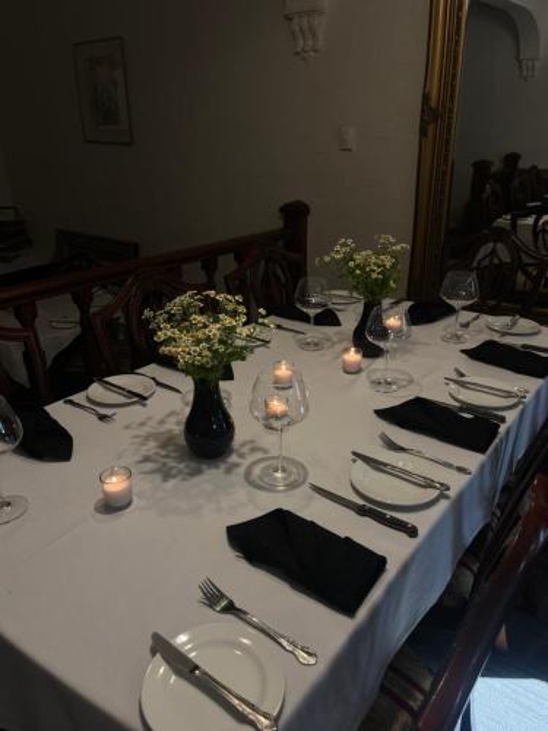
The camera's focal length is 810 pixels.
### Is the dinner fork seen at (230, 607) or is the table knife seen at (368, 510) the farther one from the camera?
The table knife, it's more distant.

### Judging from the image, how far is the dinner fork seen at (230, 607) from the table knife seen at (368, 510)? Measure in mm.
About 295 mm.

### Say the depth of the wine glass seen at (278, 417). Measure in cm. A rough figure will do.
Approximately 137 cm.

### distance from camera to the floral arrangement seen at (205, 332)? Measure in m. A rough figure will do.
1.35 m from the camera.

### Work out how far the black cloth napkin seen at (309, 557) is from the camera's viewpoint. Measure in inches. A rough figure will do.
I'd say 47 in.

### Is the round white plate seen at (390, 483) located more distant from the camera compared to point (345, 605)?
Yes.

